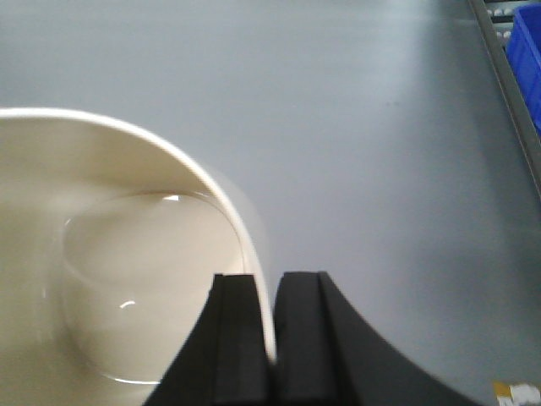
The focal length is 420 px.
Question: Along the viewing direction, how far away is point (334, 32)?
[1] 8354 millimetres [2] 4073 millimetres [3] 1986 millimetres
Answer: [3] 1986 millimetres

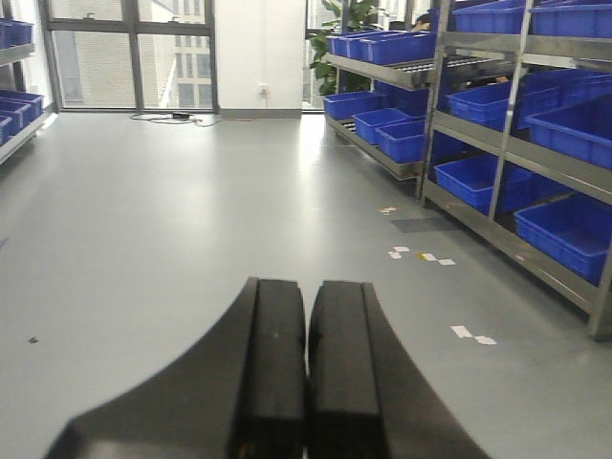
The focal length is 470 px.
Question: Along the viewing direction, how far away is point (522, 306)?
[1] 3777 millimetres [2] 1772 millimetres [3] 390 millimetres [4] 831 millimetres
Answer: [2] 1772 millimetres

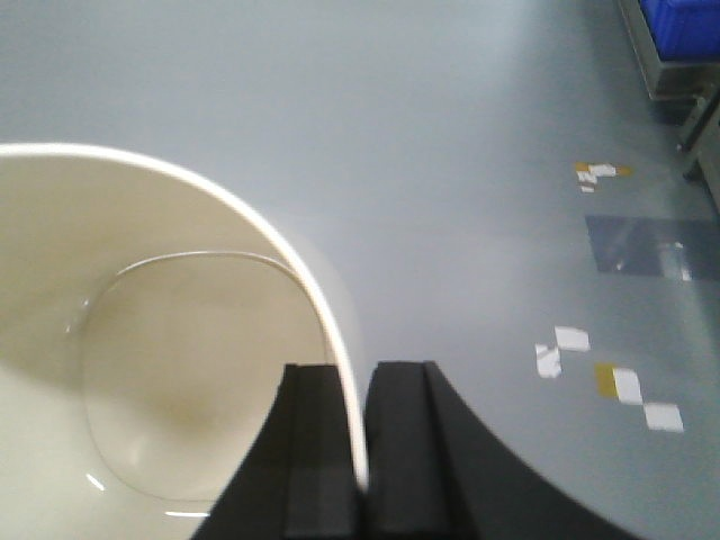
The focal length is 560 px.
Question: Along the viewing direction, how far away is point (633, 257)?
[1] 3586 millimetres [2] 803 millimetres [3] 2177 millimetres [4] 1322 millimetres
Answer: [4] 1322 millimetres

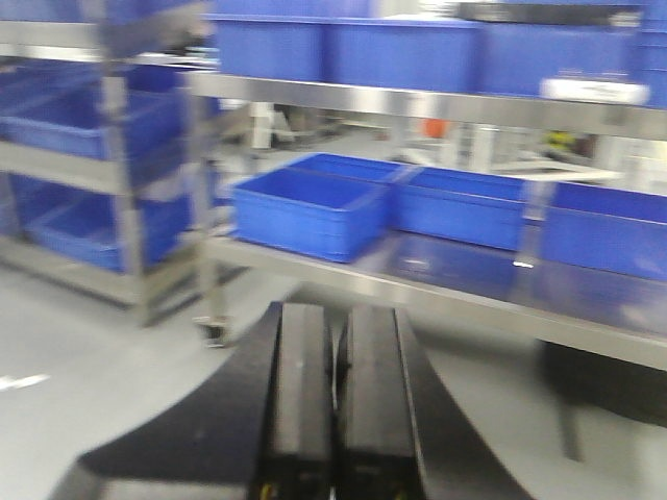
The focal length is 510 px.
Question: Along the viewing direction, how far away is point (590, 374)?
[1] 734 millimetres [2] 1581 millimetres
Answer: [2] 1581 millimetres

